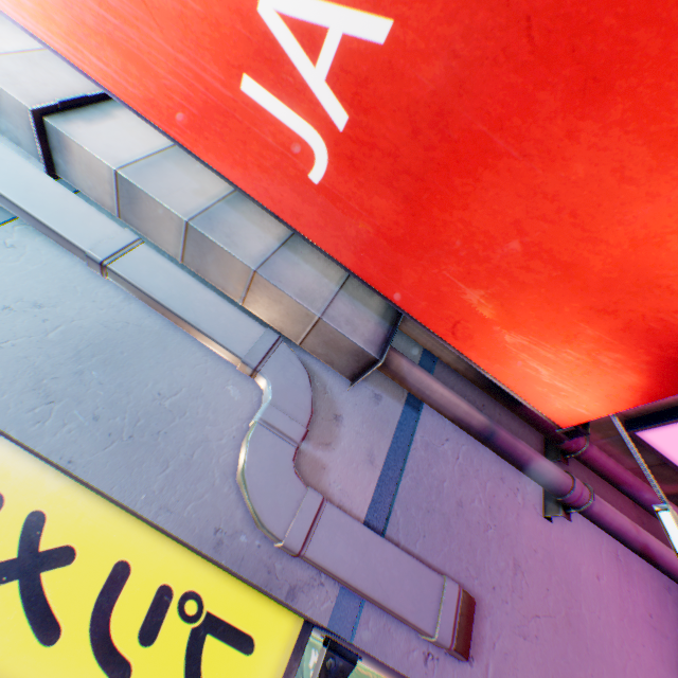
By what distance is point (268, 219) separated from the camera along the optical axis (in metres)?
2.41

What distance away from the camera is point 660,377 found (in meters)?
1.81

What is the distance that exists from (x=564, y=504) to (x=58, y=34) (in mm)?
4618

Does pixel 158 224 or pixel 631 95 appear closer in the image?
pixel 631 95

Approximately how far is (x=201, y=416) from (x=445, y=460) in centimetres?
184

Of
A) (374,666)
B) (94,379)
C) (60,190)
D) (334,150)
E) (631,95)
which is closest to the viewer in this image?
(631,95)

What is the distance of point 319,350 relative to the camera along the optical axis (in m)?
2.42

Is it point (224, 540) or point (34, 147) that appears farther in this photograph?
point (34, 147)

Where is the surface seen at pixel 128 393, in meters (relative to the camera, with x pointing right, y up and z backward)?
(-1.18, -0.31, -1.90)

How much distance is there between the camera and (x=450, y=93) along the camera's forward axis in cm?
136

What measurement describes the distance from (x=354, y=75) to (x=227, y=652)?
9.60ft

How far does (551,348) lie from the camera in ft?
6.42

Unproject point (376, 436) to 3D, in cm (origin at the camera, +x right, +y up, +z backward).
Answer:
(28, -72, -248)

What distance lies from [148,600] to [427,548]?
1656mm

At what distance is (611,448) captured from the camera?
333 centimetres

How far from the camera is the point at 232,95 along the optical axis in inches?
67.6

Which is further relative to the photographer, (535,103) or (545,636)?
(545,636)

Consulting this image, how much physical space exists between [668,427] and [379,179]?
3.11 meters

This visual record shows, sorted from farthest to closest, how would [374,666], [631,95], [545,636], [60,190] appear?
[374,666]
[545,636]
[60,190]
[631,95]

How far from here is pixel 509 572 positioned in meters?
2.43

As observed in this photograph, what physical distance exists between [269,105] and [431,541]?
2.76 m

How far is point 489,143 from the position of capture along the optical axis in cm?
142

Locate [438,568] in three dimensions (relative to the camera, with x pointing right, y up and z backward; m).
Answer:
(0.65, -1.49, -2.21)
